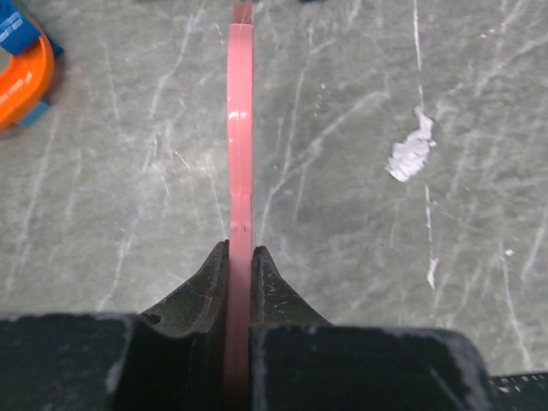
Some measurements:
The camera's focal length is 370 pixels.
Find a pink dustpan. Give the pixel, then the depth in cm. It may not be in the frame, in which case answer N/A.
N/A
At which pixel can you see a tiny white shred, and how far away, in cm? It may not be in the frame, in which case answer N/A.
x=431, y=272, 39.4 centimeters
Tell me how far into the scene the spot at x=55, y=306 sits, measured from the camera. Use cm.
37.4
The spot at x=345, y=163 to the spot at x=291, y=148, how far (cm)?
5.8
